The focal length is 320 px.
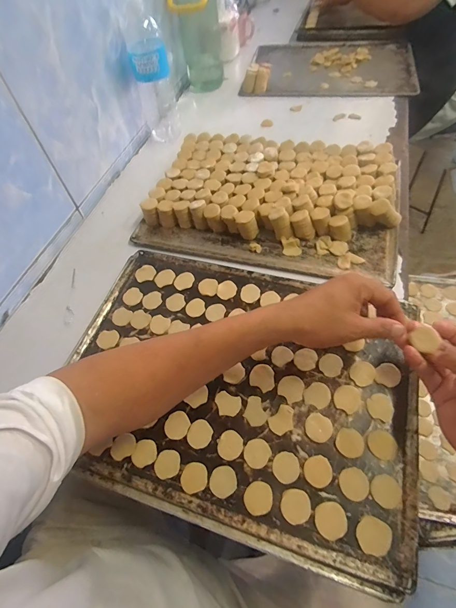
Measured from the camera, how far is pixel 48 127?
0.53 meters

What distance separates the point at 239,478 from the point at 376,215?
1.470ft

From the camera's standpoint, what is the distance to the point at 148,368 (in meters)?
0.32

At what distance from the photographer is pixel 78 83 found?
1.854 ft

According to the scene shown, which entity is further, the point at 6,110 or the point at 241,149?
the point at 241,149

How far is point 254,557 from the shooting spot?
51.4 cm

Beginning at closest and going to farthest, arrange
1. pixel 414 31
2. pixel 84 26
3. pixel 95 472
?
pixel 95 472
pixel 84 26
pixel 414 31

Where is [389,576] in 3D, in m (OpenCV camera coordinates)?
(0.152, 0.256, 0.298)

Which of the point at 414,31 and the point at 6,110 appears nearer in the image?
the point at 6,110

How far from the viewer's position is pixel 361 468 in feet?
1.14

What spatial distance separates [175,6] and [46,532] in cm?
108.1

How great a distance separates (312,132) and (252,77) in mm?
272

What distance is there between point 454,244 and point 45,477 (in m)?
2.02

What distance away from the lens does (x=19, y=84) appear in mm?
461

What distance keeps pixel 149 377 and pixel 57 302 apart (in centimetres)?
29.6

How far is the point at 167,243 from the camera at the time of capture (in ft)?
1.88

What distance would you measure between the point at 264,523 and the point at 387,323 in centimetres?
24.7

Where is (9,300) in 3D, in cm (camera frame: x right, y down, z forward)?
(-35.8, -0.6, 51.7)

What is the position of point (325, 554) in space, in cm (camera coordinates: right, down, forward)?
(9.6, 24.6, 31.0)

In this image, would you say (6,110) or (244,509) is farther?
(6,110)

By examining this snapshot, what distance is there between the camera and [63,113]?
0.55 m

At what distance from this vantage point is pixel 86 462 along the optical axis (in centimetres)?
37.9

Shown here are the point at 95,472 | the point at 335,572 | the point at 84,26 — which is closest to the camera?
the point at 335,572
